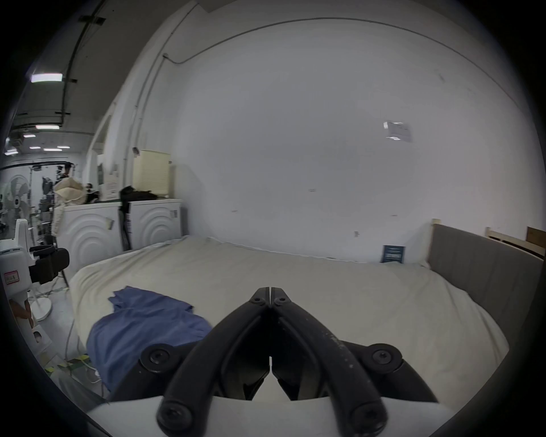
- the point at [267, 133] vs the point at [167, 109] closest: The point at [267, 133]
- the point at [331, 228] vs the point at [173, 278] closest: The point at [173, 278]
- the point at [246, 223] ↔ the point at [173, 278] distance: 31 inches
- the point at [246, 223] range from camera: 53 inches
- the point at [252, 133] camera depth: 49 inches
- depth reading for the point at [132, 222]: 38 inches
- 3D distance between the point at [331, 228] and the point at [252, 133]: 39 inches
